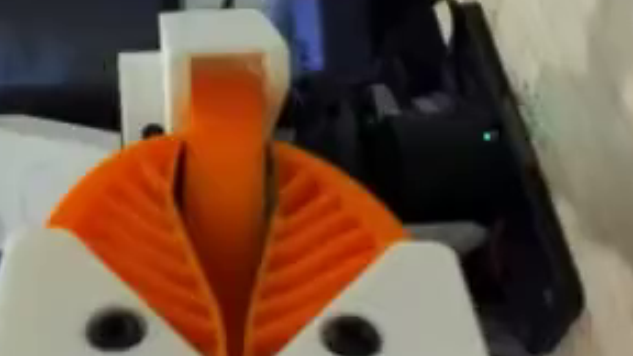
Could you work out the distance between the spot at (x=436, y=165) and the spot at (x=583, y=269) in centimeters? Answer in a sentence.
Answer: I'd say 7.9 cm.
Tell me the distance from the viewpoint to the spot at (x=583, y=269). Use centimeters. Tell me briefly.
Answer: About 38.1 cm from the camera.
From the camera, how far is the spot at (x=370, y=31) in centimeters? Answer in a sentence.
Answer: It's about 69.0 cm away.
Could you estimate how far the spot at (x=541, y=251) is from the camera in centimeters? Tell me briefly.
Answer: 39.2 cm or so.
